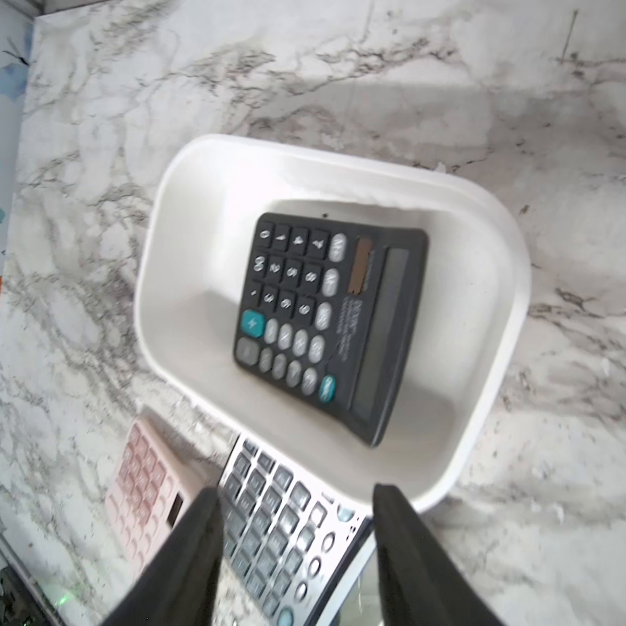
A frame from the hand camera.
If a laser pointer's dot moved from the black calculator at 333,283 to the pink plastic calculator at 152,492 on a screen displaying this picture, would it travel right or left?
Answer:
left
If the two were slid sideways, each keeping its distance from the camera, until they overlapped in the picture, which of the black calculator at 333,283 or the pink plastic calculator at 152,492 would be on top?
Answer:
the black calculator
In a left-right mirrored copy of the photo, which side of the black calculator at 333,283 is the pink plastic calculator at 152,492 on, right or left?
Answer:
right
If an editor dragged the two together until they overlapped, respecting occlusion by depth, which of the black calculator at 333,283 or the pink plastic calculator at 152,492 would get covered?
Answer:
the pink plastic calculator
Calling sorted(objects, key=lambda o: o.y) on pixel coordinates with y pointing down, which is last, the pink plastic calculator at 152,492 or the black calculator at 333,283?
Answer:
the pink plastic calculator
